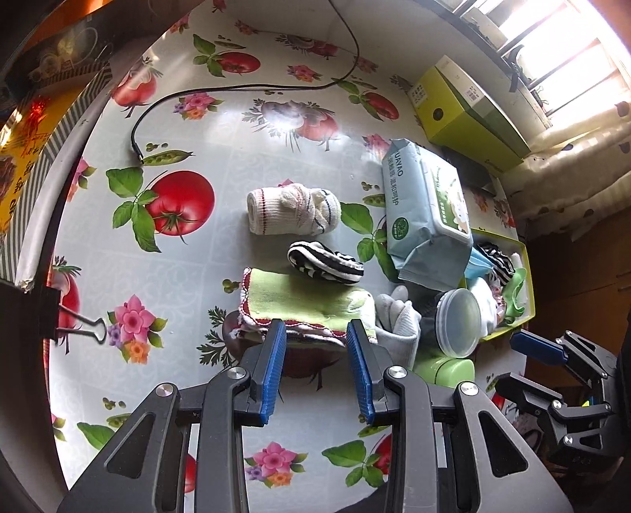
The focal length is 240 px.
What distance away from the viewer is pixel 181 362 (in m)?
0.17

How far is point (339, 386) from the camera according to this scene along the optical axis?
0.21 meters

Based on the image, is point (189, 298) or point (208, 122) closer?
point (189, 298)

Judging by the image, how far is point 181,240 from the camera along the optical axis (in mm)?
189

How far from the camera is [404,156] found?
0.24 m

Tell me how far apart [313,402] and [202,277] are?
0.487 feet

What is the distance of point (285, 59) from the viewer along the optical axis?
0.29 meters

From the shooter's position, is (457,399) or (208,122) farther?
(208,122)

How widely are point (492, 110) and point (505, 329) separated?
357 millimetres

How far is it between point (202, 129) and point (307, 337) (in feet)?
0.78

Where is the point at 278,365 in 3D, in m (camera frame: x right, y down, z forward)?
(-0.015, 0.042, 0.094)

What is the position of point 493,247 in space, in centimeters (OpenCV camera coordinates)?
(30.2, -3.0, 32.5)

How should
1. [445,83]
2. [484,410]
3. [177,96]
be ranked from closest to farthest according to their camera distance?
[484,410]
[177,96]
[445,83]

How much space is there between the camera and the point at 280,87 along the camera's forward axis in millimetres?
265

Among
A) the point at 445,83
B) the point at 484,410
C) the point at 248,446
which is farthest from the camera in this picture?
the point at 445,83

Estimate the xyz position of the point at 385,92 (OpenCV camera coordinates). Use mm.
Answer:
(134, -324, 358)

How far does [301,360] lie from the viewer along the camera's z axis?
202 millimetres

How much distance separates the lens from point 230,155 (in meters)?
0.22

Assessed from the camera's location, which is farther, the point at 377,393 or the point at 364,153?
the point at 364,153

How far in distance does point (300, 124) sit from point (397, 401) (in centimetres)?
29.4

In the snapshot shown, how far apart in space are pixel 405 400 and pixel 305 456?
0.610 ft

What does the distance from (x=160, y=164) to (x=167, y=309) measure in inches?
5.62

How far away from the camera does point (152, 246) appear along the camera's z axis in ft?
0.58
